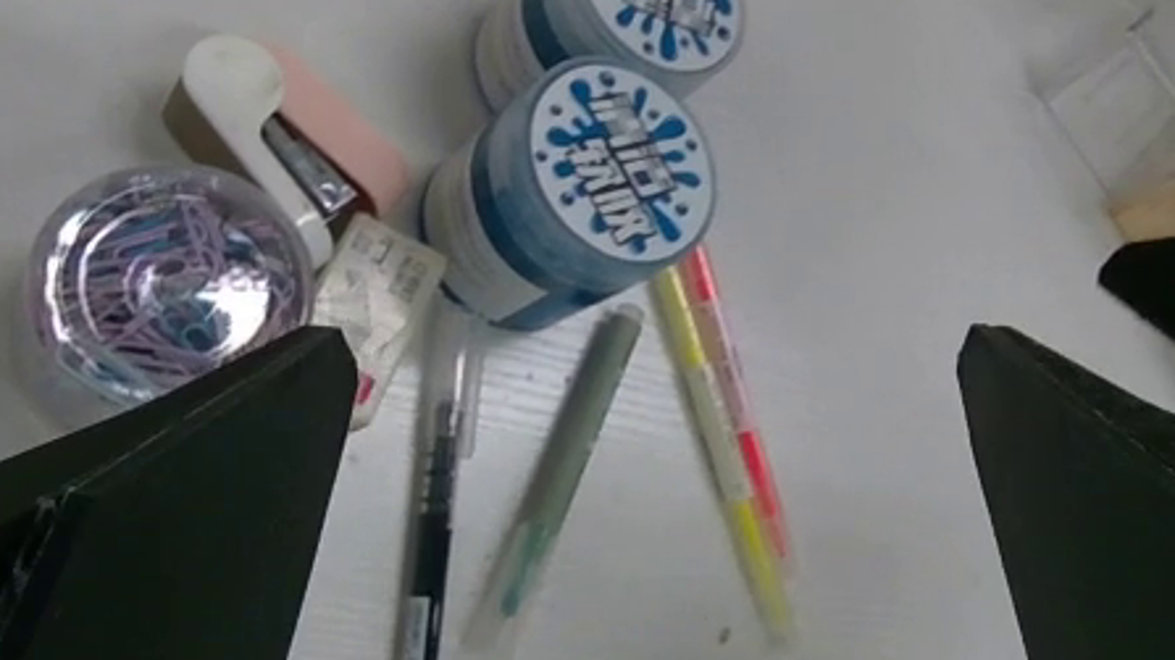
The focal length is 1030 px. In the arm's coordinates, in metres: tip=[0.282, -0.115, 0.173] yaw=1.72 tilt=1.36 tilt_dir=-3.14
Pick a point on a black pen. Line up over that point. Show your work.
Black pen: pixel (419, 603)
Going straight down, the gripper lands at: (319, 506)
Offset right in the image ≈ 0.029 m
Offset up in the image ≈ -0.024 m
Image right, in the arm's axes = (cos(yaw), sin(yaw)) = (cos(1.72), sin(1.72)) = (-0.149, 0.989)
Image up, in the arm's axes = (-sin(yaw), cos(yaw)) = (-0.989, -0.149)
Move = offset right × image right + offset up × image up = 0.029 × (-0.149, 0.989) + (-0.024) × (-0.989, -0.149) = (0.019, 0.032) m
Goal = tip + move = (0.282, -0.115) + (0.019, 0.032) = (0.301, -0.083) m
Distance to move = √(0.019² + 0.032²) = 0.037 m
Lined up before the move (within 0.02 m)? 0.037 ≥ 0.02, so no
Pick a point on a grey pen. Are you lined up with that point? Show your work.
Grey pen: pixel (550, 485)
Going straight down, the gripper lands at: (319, 506)
Offset right in the image ≈ 0.067 m
Offset up in the image ≈ 0.012 m
Image right, in the arm's axes = (cos(yaw), sin(yaw)) = (cos(1.72), sin(1.72)) = (-0.149, 0.989)
Image up, in the arm's axes = (-sin(yaw), cos(yaw)) = (-0.989, -0.149)
Move = offset right × image right + offset up × image up = 0.067 × (-0.149, 0.989) + 0.012 × (-0.989, -0.149) = (-0.022, 0.064) m
Goal = tip + move = (0.282, -0.115) + (-0.022, 0.064) = (0.260, -0.051) m
Distance to move = √((-0.022)² + 0.064²) = 0.068 m
Lined up (within 0.02 m)? 0.068 ≥ 0.02, so no
